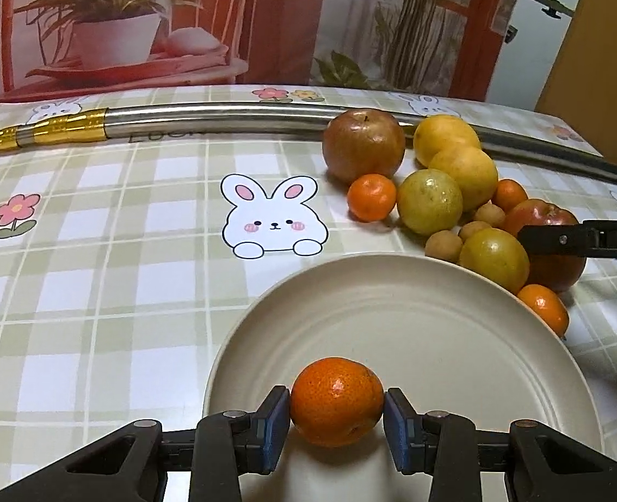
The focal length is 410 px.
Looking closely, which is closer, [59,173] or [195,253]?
[195,253]

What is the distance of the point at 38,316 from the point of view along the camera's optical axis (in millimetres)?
199

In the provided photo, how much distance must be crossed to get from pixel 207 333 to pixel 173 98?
1.057 ft

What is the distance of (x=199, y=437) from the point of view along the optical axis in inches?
3.41

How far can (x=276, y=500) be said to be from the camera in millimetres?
144

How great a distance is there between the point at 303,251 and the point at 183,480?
158 mm

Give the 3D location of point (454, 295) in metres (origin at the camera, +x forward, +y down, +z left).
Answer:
(0.226, 0.025, -0.085)

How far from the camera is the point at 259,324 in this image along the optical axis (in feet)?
0.620

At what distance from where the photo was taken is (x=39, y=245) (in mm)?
239

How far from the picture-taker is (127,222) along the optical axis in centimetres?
26.4

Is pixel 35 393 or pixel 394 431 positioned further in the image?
pixel 35 393

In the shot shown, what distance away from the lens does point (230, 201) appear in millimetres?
291

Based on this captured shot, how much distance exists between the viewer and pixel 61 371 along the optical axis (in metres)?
0.179

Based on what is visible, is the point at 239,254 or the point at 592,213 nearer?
the point at 239,254

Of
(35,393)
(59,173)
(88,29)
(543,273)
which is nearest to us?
(35,393)

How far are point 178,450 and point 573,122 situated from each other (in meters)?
0.777

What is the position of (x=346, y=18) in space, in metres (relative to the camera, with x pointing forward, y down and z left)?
(0.617, -0.403, -0.057)

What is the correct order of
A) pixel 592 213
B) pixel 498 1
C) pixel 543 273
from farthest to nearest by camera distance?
pixel 498 1, pixel 592 213, pixel 543 273

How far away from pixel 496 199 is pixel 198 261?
23.5cm

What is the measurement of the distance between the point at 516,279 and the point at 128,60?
0.629 meters

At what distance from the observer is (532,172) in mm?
405

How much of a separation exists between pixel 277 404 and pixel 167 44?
2.058 feet

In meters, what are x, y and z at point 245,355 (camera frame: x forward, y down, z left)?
(0.178, 0.046, 0.029)
